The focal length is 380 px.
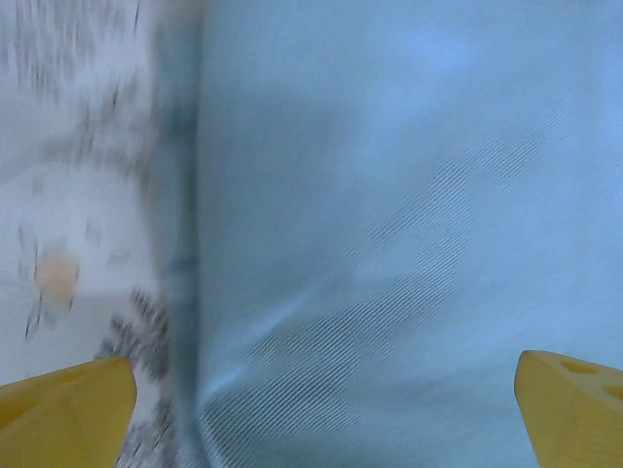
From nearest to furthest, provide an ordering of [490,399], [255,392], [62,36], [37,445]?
[37,445] → [62,36] → [255,392] → [490,399]

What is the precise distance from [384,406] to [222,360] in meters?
0.08

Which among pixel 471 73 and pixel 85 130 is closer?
pixel 85 130

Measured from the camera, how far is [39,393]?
0.242ft

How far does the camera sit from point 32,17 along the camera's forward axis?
12.0 cm

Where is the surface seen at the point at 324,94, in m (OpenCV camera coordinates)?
(0.004, -0.058, 0.155)

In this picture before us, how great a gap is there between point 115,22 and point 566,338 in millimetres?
257

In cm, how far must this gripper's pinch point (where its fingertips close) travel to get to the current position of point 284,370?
6.4

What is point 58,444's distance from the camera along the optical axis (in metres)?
0.07

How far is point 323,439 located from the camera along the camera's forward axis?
15.9 centimetres

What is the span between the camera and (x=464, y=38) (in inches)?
6.74

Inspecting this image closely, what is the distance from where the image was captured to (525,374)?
0.09 meters

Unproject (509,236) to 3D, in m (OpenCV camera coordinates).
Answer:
(0.099, 0.001, 0.192)

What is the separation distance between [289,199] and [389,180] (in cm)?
4.6

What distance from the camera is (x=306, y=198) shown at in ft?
0.51

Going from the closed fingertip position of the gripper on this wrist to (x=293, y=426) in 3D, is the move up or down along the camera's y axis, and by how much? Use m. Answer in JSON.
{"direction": "down", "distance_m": 0.044}

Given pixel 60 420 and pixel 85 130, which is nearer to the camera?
pixel 60 420

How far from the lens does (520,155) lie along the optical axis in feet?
0.62

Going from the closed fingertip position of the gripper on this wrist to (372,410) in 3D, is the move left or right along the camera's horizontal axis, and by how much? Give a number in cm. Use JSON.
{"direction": "right", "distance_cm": 2.4}

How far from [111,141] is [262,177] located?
0.06 m

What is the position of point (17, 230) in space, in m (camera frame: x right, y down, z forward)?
(-0.098, -0.001, 0.124)

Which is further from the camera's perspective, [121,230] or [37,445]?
[121,230]

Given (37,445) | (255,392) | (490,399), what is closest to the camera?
(37,445)

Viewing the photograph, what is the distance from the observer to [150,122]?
13.6 centimetres

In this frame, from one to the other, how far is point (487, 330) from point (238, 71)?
0.17 meters

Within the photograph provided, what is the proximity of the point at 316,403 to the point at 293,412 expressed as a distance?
1.1cm

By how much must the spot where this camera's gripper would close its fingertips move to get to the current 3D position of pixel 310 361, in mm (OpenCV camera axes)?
(-4, 18, 63)
